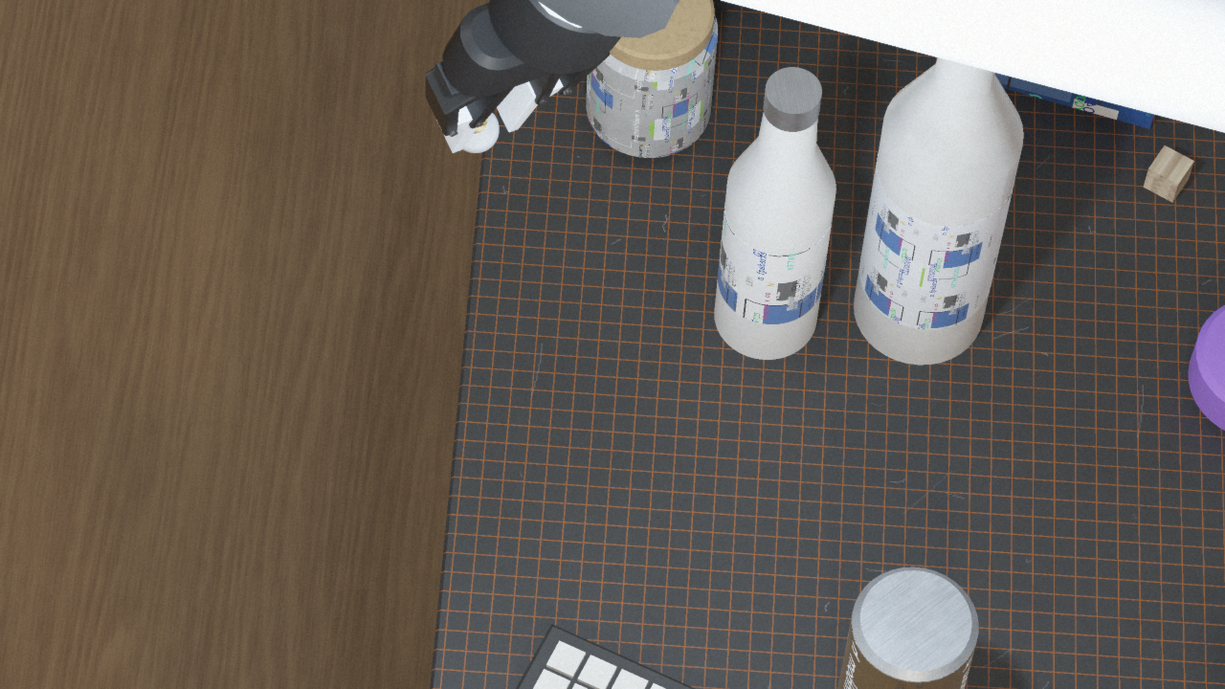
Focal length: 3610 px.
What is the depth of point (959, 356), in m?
2.091
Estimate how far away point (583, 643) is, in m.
1.976
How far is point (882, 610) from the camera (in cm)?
187.1
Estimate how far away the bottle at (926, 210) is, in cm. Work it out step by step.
Real span ≈ 7.4 cm
Edge pixels: (870, 198), (1003, 228)
Apparent span = √((1003 - 870)² + (228 - 198)²) = 136 px
Depth = focal length × real span / apparent span = 3610 × 7.4 / 136 = 196.4 cm
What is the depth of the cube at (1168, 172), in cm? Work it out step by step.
Real span ≈ 2.7 cm
Edge pixels: (1158, 193), (1179, 153)
Apparent span = √((1179 - 1158)² + (193 - 153)²) = 45 px
Depth = focal length × real span / apparent span = 3610 × 2.7 / 45 = 216.6 cm
